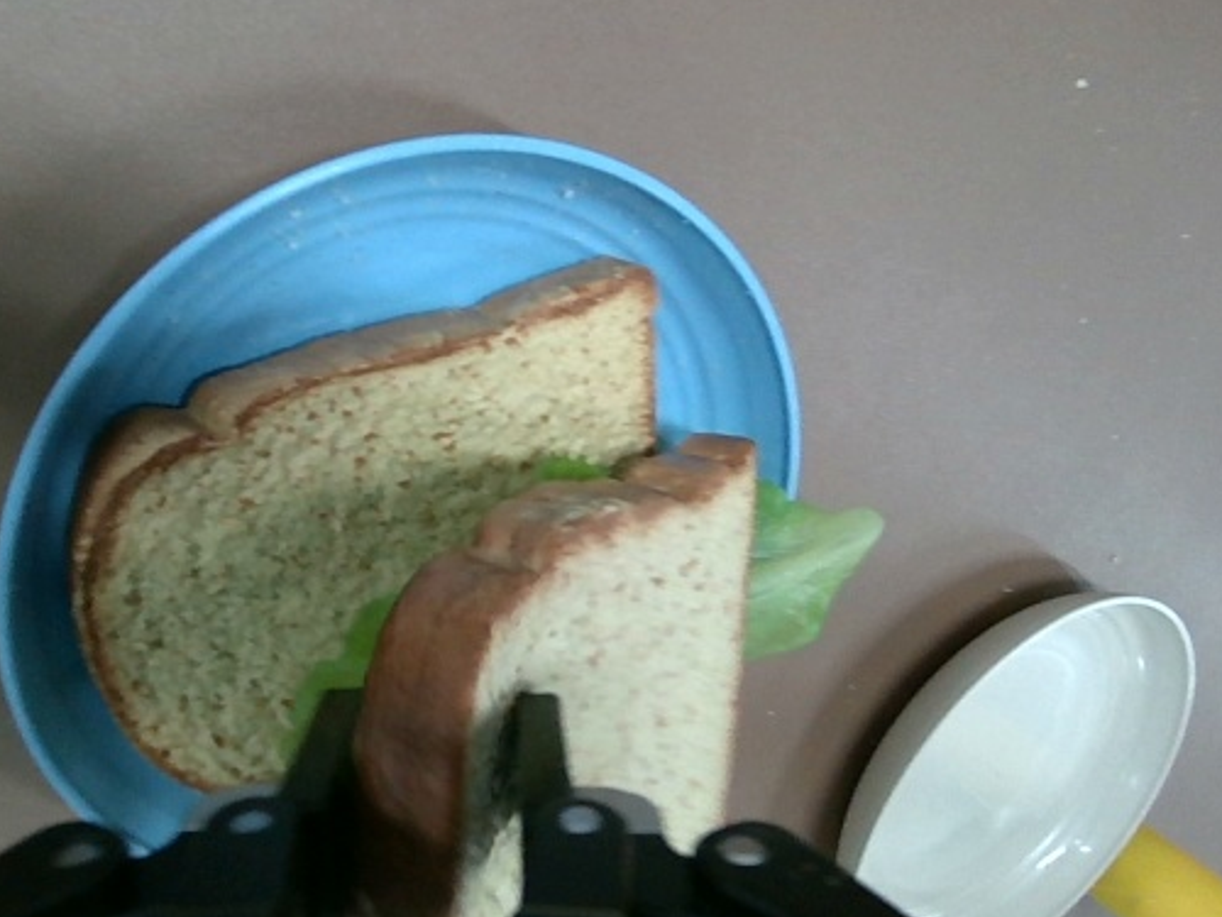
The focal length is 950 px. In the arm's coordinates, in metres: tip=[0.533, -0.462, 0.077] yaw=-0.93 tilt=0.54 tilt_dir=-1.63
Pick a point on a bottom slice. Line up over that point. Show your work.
Bottom slice: at (323, 524)
Spot straight below the gripper: (339, 561)
Error right in the picture ≈ -0.002 m
Error up in the picture ≈ 0.010 m
Picture right, in the arm's axes = (cos(yaw), sin(yaw)) = (cos(-0.93), sin(-0.93)) = (0.598, -0.802)
Picture up, in the arm's axes = (-sin(yaw), cos(yaw)) = (0.802, 0.598)
Move = error right × picture right + error up × picture up = -0.002 × (0.598, -0.802) + 0.010 × (0.802, 0.598) = (0.007, 0.008) m
Target = tip + move = (0.533, -0.462) + (0.007, 0.008) = (0.540, -0.454) m
Length of the move = √(0.007² + 0.008²) = 0.011 m
Lined up to begin with (within 0.02 m)? 0.011 < 0.02, so yes
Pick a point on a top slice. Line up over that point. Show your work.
Top slice: at (590, 698)
Spot straight below the gripper: (339, 561)
Error right in the picture ≈ 0.025 m
Error up in the picture ≈ 0.007 m (measured parallel to the ground, though from here the point appears below the landing spot)
Picture right, in the arm's axes = (cos(yaw), sin(yaw)) = (cos(-0.93), sin(-0.93)) = (0.598, -0.802)
Picture up, in the arm's axes = (-sin(yaw), cos(yaw)) = (0.802, 0.598)
Move = error right × picture right + error up × picture up = 0.025 × (0.598, -0.802) + 0.007 × (0.802, 0.598) = (0.021, -0.016) m
Target = tip + move = (0.533, -0.462) + (0.021, -0.016) = (0.554, -0.478) m
Length of the move = √(0.021² + (-0.016)²) = 0.026 m
Lined up to begin with (within 0.02 m)? 0.026 ≥ 0.02, so no
